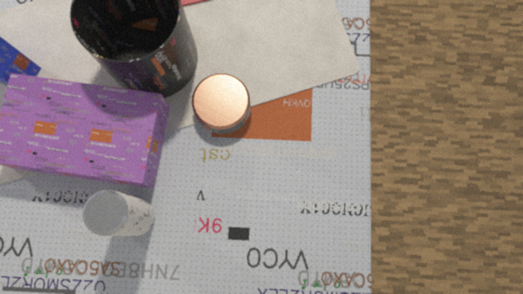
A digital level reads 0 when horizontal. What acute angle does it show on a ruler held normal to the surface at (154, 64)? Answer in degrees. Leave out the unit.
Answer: 0
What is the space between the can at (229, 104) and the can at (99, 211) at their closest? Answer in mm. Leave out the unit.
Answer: 136
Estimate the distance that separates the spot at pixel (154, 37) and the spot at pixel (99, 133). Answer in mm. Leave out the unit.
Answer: 185
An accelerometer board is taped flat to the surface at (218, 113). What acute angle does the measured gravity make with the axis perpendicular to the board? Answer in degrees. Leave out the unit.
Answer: 0
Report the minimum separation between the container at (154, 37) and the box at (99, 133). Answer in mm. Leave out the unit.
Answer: 6
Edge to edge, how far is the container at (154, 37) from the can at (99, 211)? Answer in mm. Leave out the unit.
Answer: 150
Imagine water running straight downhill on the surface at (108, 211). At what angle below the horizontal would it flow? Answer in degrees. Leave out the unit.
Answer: 0
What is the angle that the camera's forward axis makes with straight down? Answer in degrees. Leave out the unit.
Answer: 12
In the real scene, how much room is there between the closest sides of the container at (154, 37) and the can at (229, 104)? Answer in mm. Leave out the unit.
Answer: 23
